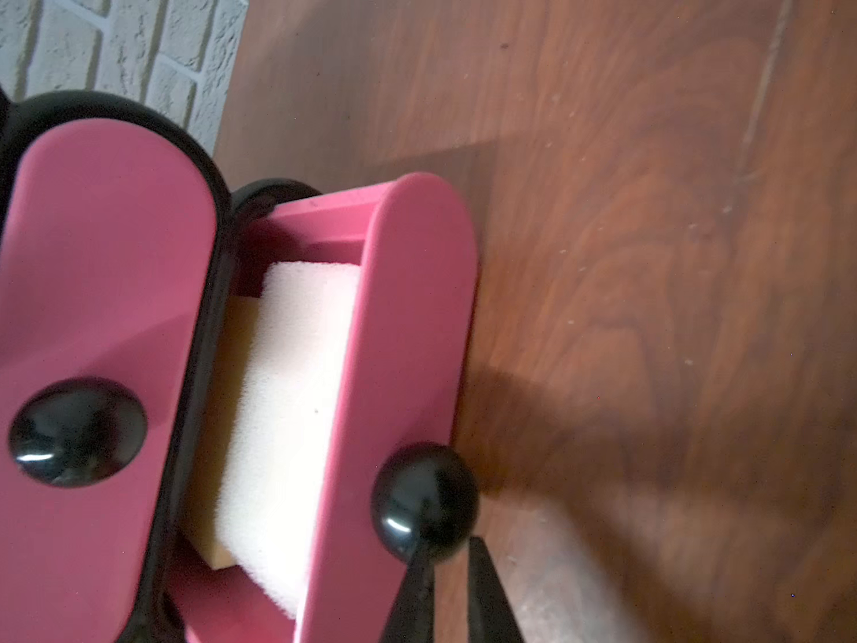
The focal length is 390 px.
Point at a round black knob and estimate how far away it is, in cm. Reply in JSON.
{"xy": [79, 427], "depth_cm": 10.9}
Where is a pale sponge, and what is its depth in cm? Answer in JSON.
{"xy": [276, 456], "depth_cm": 14.2}
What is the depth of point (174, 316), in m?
0.135
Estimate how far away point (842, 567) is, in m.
0.070
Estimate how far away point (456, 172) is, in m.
0.157
